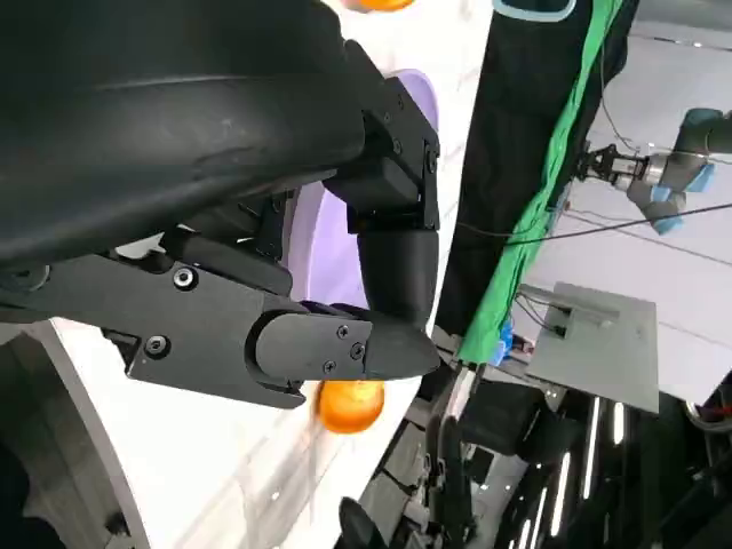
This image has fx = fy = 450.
What distance is the point located at (x=349, y=405) from the camera at?

42.0 cm

By how much does the camera's distance to the spot at (x=446, y=332) exceed its distance to the spot at (x=334, y=399)?

62.6 cm

Find the distance between the spot at (x=368, y=416) and the camera.

43.7 cm

How far would I have to move to get from the point located at (x=349, y=405) to the spot at (x=368, y=416) in a straight line?

3.0 cm

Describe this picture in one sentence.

A black robotic gripper reaches over a pale table holding a purple container and orange round objects, with a green strip of cloth, another robot arm and lab equipment in the background.

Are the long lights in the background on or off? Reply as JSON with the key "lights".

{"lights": "on"}

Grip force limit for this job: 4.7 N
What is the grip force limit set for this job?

4.7 N

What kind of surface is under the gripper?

It is a white tabletop with a marble-like pattern.

